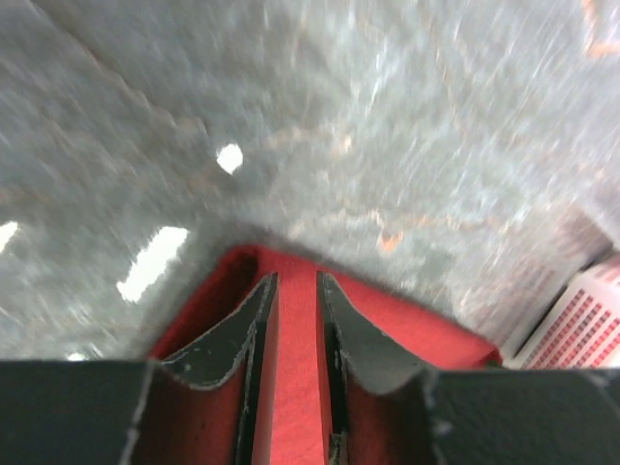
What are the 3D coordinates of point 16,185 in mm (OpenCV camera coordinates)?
(-68, -11, 101)

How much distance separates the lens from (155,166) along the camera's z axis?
0.394 feet

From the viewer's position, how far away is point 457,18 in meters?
0.161

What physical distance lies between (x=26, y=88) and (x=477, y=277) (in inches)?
13.20

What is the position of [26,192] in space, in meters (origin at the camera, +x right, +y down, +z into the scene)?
(-0.067, -0.010, 0.103)

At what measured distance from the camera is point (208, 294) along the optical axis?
0.166 metres

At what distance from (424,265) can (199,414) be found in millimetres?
242

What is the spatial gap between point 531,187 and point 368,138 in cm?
19.5

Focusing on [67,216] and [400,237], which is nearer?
[67,216]

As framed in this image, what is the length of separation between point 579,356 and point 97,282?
672 millimetres

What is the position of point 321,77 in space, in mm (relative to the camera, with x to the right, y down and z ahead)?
(3, -49, 138)

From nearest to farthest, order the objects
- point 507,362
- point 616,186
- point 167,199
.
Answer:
point 167,199
point 616,186
point 507,362

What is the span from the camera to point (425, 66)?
0.541 ft

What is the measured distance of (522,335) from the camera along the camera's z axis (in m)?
0.661

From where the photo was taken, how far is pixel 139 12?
0.313ft

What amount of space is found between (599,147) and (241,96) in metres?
0.343

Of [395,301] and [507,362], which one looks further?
[507,362]

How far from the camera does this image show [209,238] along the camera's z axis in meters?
0.149

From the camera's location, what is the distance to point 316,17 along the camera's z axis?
12.4 centimetres

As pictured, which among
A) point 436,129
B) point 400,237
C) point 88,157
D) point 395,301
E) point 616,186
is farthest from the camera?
point 616,186

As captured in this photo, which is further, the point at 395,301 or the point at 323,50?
the point at 395,301

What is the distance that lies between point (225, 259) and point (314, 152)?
0.163 feet

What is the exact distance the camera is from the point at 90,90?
99 millimetres
